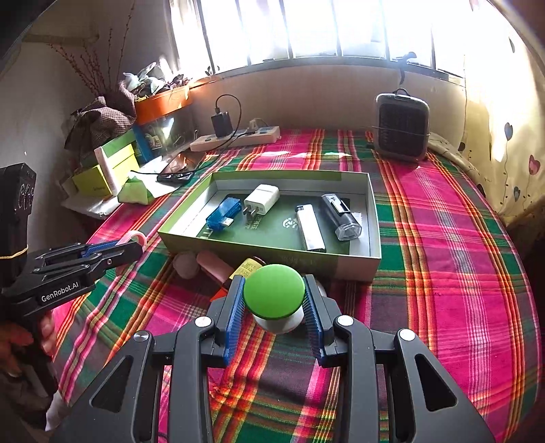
The width across the white charger works out to 50 mm.
The range from the camera to the green box at column 347, row 266 is 172 mm.
In the real scene, the white charger at column 262, row 199 and the green box at column 347, row 266 are separated by 145 mm, point to point.
